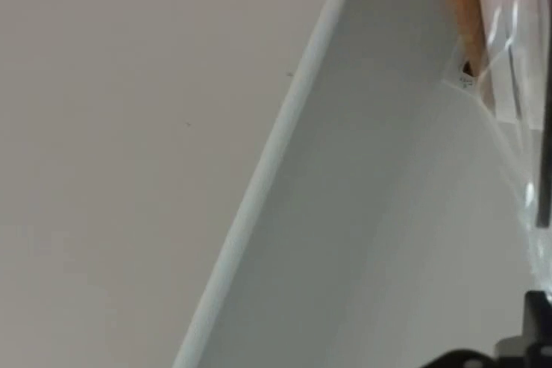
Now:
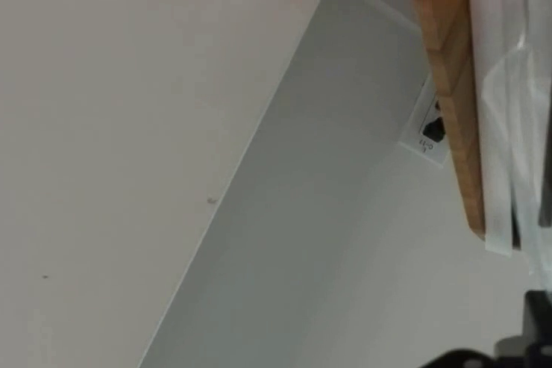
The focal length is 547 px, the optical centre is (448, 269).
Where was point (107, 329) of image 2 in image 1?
[226, 161]
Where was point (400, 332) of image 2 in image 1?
[451, 253]
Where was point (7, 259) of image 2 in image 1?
[162, 114]
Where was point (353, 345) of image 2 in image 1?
[409, 265]
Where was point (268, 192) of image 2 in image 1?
[329, 132]
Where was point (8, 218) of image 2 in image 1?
[161, 87]
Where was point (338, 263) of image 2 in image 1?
[392, 192]
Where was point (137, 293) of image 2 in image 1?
[244, 137]
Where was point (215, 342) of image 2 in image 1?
[293, 263]
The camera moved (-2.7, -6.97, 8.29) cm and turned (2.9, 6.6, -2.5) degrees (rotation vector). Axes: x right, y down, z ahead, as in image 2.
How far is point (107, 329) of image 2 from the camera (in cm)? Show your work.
Match in image 1: (226, 161)
Lens distortion: small
Corrected for the turn = (226, 161) rotated by (-2.9, -6.6, 2.5) degrees = (156, 173)
Shift in y = 173 - 329 = -156 px
Pixels from centre = 173 - 269 = -96 px
Depth = (focal length × move down - pixels from centre × move ahead) / shift = (547 × (-6.97) - (-96) × 8.29) / (-156) = (-3812.59 - (-795.84)) / (-156) = -3016.75 / (-156) = 19.3 cm
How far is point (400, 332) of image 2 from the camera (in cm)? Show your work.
Match in image 1: (451, 253)
Lens distortion: small
Corrected for the turn = (451, 253) rotated by (-2.9, -6.6, 2.5) degrees = (388, 279)
Shift in y = 279 - 332 = -53 px
Pixels from centre = 279 - 269 = 10 px
Depth = (focal length × move down - pixels from centre × move ahead) / shift = (547 × (-6.97) - 10 × 8.29) / (-53) = (-3812.59 - 82.9) / (-53) = -3895.49 / (-53) = 73.5 cm
